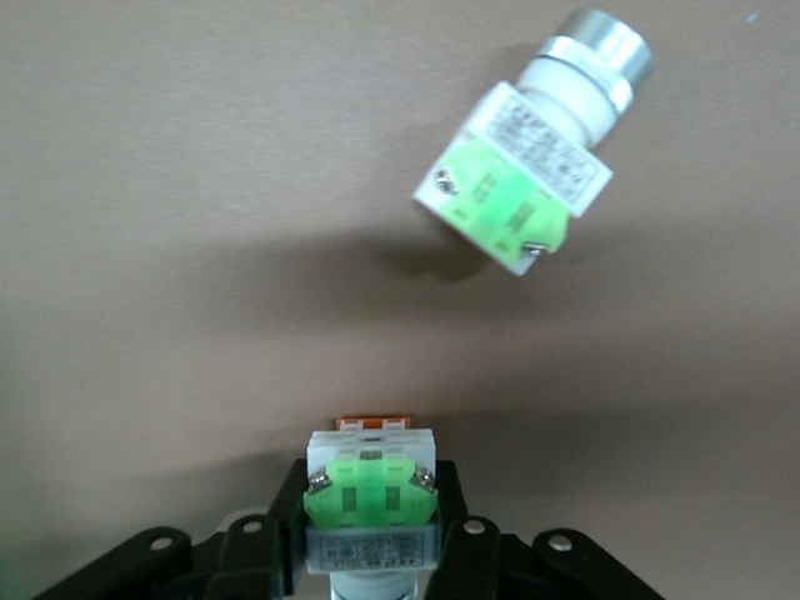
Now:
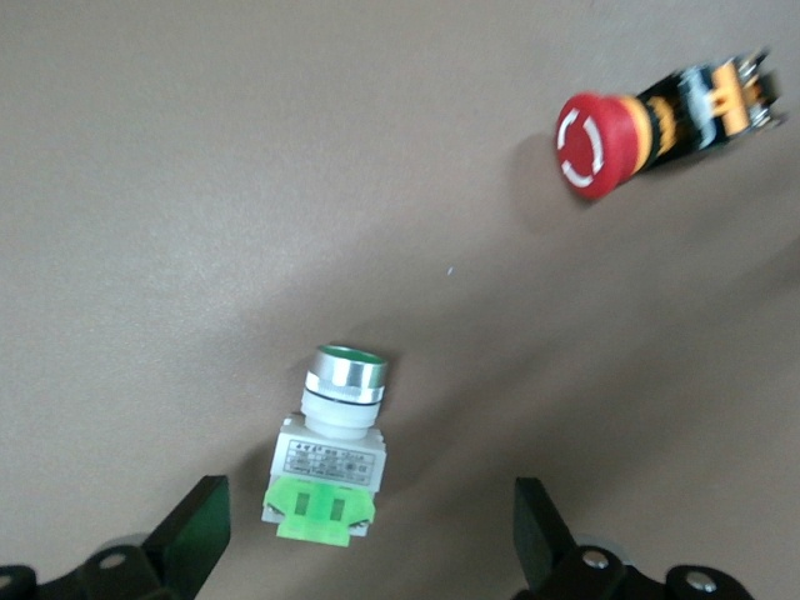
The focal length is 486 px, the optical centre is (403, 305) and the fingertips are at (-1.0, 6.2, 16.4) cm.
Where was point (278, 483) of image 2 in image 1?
[468, 145]
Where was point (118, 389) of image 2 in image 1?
out of view
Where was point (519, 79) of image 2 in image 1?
out of view
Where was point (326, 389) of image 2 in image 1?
[579, 56]
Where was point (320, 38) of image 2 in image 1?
out of view
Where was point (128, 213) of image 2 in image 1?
out of view
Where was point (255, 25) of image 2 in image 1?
out of view
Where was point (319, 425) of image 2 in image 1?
[547, 101]
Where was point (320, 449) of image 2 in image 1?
[541, 127]
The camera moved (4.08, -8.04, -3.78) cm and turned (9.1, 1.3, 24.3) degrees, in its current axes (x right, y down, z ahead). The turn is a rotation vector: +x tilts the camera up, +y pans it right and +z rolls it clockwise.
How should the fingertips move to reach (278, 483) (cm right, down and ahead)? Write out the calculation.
In image 1: (468, 145)
Lens distortion: small
Without the rotation = (468, 145) rotated by (-9.1, -1.3, -24.3) degrees = (402, 215)
Disparity in y = 215 - 483 = -268 px
Pixels from centre = 215 - 305 = -90 px
Depth = (focal length · move down - pixels from centre · move ahead) / disparity = (486 · (-8.04) - (-90) · (-3.78)) / (-268) = (-3907.44 - 340.2) / (-268) = -4247.64 / (-268) = 15.8 cm
Right of the camera = (x - centre x) · depth / focal length = (278 - 403) · 15.8 / 486 = -4.1 cm
Down from the camera = (y - centre y) · depth / focal length = (483 - 305) · 15.8 / 486 = 5.8 cm
Offset = (right, down, depth) - fingertips = (-4.1, 5.8, 15.8) - (-1.0, 6.2, 16.4) = (-3.1, -0.4, -0.6) cm
Between the fingers? maybe
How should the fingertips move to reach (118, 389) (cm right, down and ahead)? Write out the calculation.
In image 1: out of view, so can't triangulate
Depth ≈ 17.5 cm
Right of the camera ≈ -10.4 cm
Down from the camera ≈ 3.1 cm
Offset = (right, down, depth) - fingertips = (-10.4, 3.1, 17.5) - (-1.0, 6.2, 16.4) = (-9.4, -3.1, 1.1) cm
Between the fingers? no
